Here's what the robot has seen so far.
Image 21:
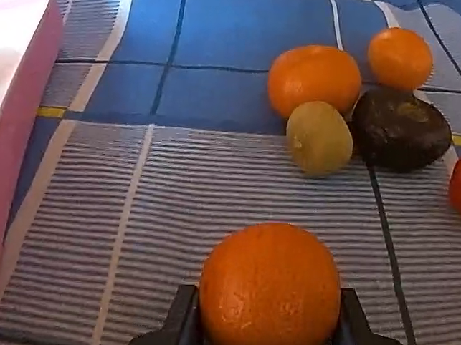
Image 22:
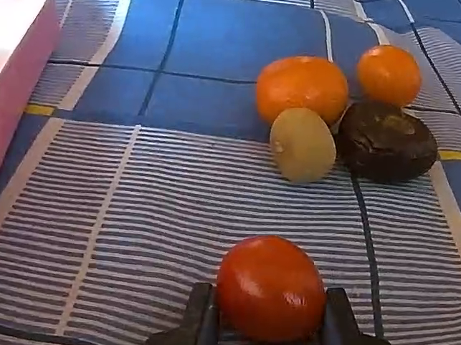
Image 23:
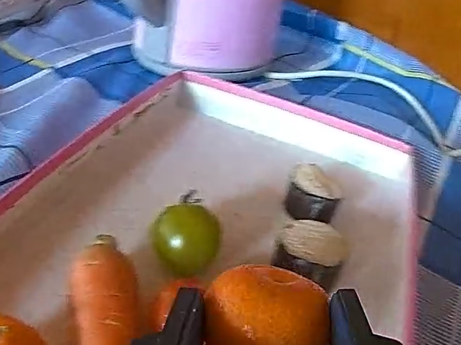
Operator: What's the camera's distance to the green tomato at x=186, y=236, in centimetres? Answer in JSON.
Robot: {"estimate_cm": 19.6}
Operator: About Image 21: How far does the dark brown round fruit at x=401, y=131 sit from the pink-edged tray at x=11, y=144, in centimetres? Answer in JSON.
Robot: {"estimate_cm": 15.4}
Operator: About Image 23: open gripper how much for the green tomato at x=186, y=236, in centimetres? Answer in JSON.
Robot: {"estimate_cm": 3.4}
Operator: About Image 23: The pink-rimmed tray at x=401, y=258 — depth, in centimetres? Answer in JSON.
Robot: {"estimate_cm": 22.8}
